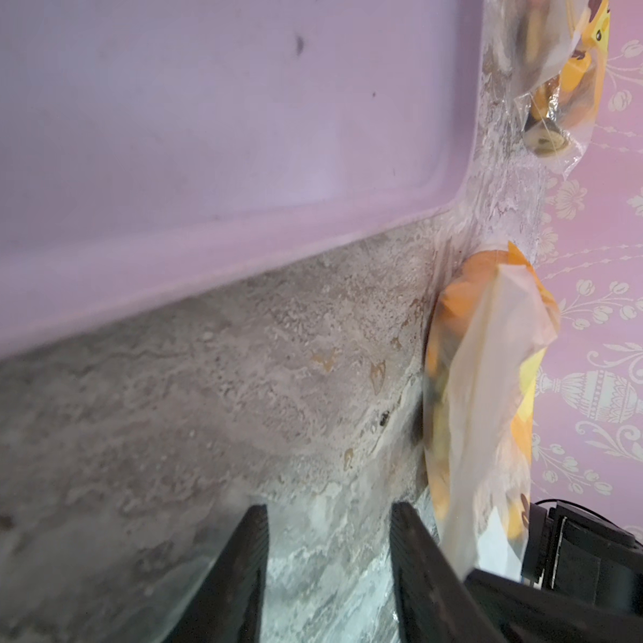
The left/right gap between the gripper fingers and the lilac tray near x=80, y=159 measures 0.038 metres left.
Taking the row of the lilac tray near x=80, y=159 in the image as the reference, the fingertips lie below it.
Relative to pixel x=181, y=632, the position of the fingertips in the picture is higher.
